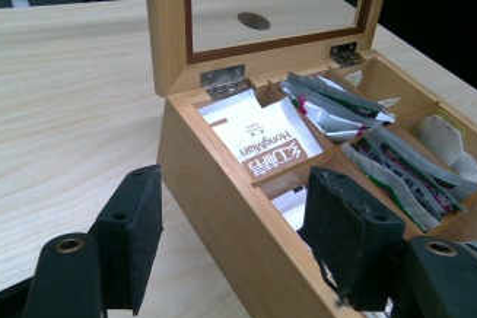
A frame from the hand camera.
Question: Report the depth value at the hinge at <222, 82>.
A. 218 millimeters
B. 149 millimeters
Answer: A

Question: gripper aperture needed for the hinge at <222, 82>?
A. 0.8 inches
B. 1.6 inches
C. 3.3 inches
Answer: A

